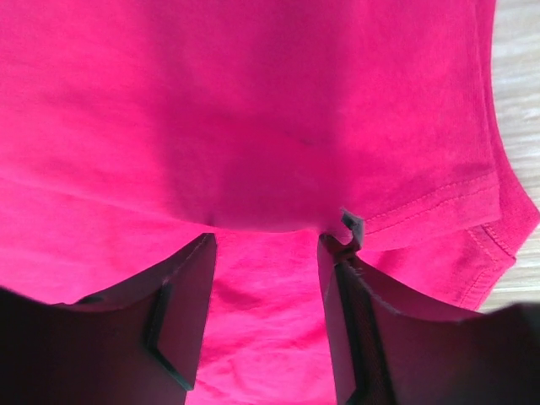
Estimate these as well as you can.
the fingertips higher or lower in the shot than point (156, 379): higher
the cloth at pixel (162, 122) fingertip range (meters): 0.068
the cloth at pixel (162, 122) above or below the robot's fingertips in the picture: above
